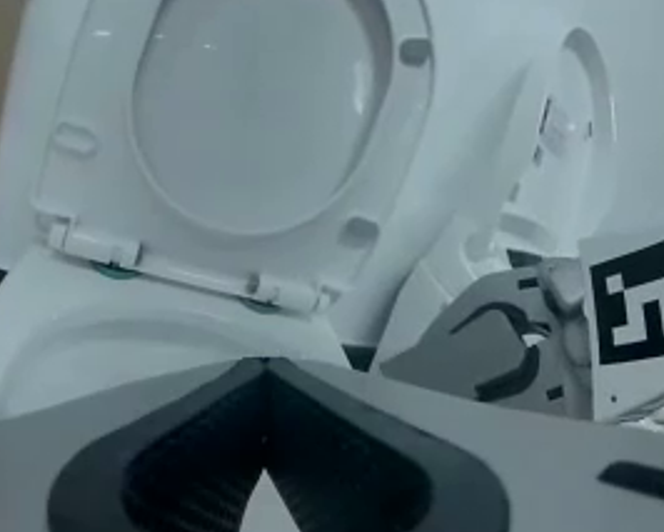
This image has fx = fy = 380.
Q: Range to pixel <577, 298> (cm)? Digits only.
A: 19.9
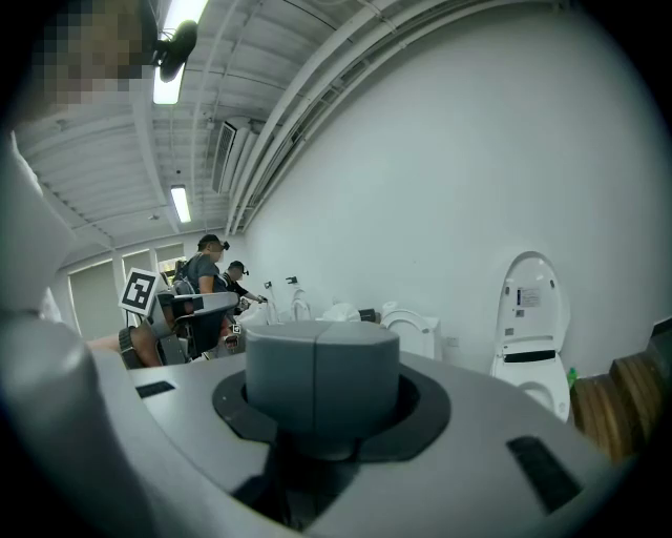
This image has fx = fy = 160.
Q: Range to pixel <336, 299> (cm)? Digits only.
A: 155.6
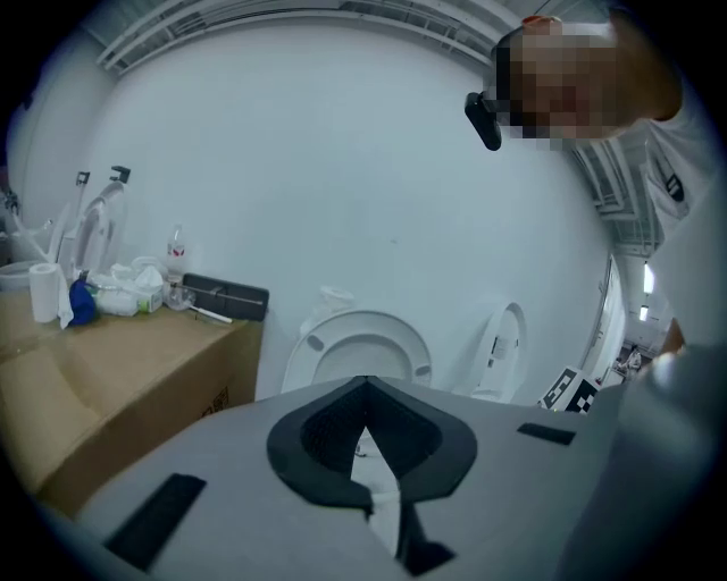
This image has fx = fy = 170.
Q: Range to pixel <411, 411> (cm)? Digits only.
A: 6.4
